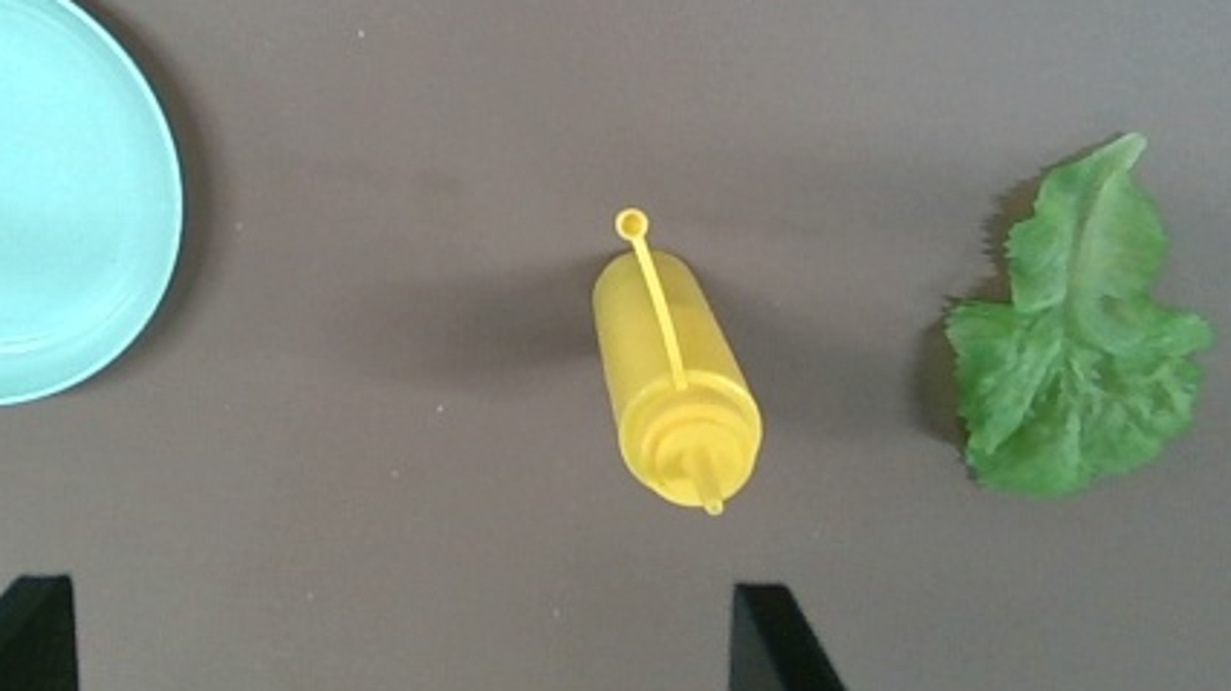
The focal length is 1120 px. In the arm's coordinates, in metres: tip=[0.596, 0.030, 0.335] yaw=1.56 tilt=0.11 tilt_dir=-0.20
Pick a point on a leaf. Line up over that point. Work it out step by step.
Leaf: at (1073, 371)
Going straight down, the gripper lands at: (469, 163)
Gap right in the image: about 0.273 m
Gap up in the image: about -0.099 m
Image right, in the arm's axes = (cos(yaw), sin(yaw)) = (cos(1.56), sin(1.56)) = (0.011, 1.000)
Image up, in the arm's axes = (-sin(yaw), cos(yaw)) = (-1.000, 0.011)
Move = gap right * image right + gap up * image up = 0.273 * (0.011, 1.000) + (-0.099) * (-1.000, 0.011) = (0.102, 0.272) m
Goal = tip + move = (0.596, 0.030) + (0.102, 0.272) = (0.698, 0.302) m
Distance to move = sqrt(0.102^2 + 0.272^2) = 0.290 m
Lined up to begin with (within 0.02 m)? 0.290 >= 0.02, so no
